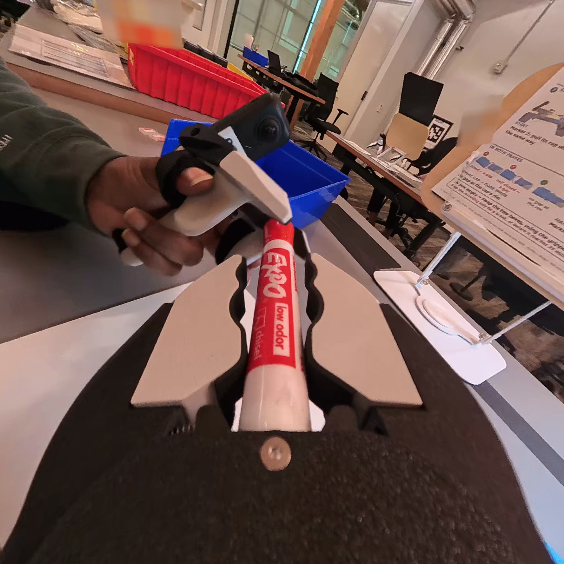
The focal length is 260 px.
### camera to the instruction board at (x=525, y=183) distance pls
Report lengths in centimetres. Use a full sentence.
The estimated depth of the instruction board at (x=525, y=183) from the camera is 34.6 centimetres.

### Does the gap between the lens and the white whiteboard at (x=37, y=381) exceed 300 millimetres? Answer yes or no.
no

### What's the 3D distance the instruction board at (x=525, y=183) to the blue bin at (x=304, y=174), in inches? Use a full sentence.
A straight line from the instruction board at (x=525, y=183) to the blue bin at (x=304, y=174) would be 14.2 inches long.

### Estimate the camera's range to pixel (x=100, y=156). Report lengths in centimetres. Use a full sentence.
The range from the camera to pixel (x=100, y=156) is 20.0 centimetres.

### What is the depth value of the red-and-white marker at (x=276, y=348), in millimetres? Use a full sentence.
Seen from the camera, the red-and-white marker at (x=276, y=348) lies at a depth of 74 millimetres.

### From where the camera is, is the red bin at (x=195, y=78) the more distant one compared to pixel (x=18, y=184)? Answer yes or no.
yes

